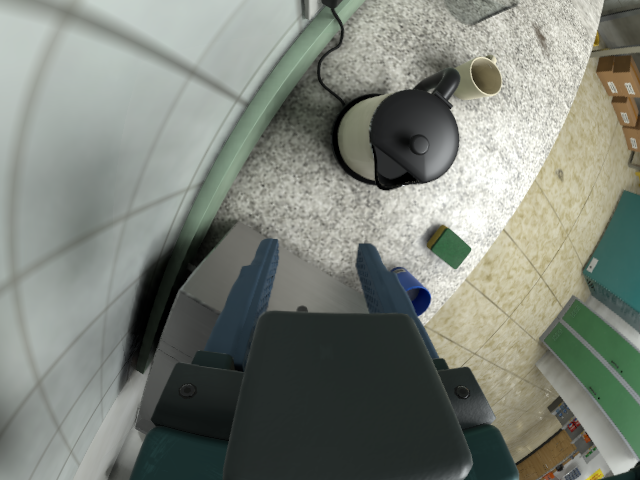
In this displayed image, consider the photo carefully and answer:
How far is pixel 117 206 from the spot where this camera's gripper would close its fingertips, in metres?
0.187

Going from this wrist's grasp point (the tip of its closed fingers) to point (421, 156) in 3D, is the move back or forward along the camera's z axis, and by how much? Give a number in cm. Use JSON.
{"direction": "forward", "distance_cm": 11.8}

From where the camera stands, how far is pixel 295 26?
296 mm

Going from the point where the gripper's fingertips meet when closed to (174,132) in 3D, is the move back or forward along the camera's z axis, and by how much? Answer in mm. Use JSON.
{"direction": "forward", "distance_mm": 50}

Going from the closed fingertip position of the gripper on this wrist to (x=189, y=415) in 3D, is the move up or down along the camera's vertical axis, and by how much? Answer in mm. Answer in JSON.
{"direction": "down", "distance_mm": 30}

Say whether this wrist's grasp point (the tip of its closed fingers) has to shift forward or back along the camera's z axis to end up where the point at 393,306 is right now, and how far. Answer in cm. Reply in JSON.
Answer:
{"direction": "back", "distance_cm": 6.5}

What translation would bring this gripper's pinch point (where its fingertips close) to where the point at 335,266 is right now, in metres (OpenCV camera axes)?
(0.035, 0.050, 0.410)

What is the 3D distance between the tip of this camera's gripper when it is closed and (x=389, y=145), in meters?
0.183

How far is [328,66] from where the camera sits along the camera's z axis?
0.434m

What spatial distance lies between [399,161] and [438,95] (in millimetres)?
100

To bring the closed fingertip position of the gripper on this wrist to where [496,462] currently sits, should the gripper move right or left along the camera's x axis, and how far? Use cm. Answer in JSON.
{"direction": "right", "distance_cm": 3.8}

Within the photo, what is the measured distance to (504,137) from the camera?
48.3 centimetres

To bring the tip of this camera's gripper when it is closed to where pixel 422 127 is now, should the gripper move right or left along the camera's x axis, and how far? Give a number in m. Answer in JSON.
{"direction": "right", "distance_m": 0.121}

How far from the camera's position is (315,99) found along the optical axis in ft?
1.501

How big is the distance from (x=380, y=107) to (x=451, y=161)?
0.111 metres

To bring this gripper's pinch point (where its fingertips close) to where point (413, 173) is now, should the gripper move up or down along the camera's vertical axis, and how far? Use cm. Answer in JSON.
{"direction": "up", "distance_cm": 8.8}

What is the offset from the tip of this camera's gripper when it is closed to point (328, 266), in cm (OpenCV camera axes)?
(2.0, 5.0, 40.9)

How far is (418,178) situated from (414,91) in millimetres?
107

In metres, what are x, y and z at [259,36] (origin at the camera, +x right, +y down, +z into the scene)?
(-0.069, -0.231, 0.233)

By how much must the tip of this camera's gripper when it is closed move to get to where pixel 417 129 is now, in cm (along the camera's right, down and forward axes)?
(11.5, -13.6, 10.6)
